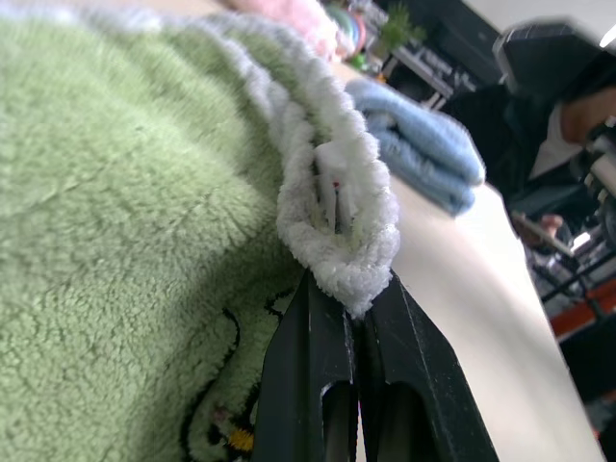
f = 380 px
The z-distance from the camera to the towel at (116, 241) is 70 mm.
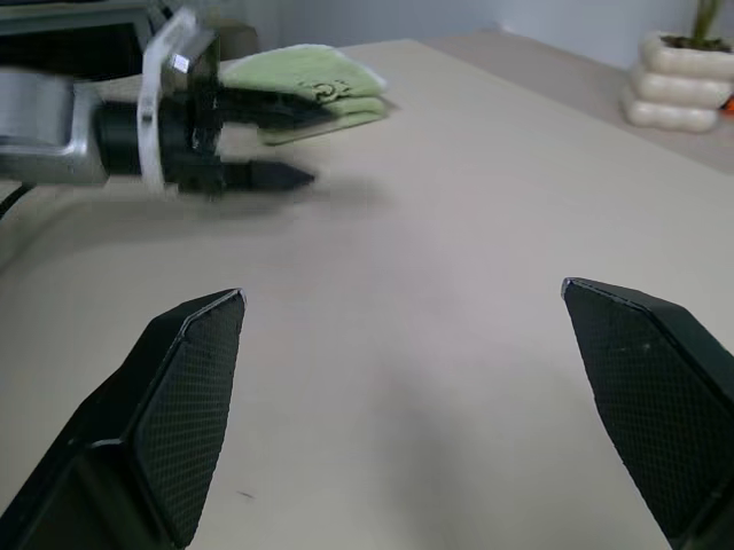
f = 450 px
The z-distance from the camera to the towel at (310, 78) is 494 mm.
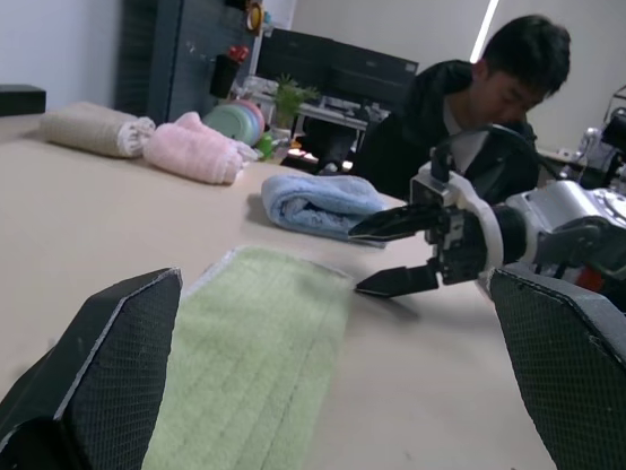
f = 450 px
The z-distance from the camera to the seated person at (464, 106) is 961 mm.
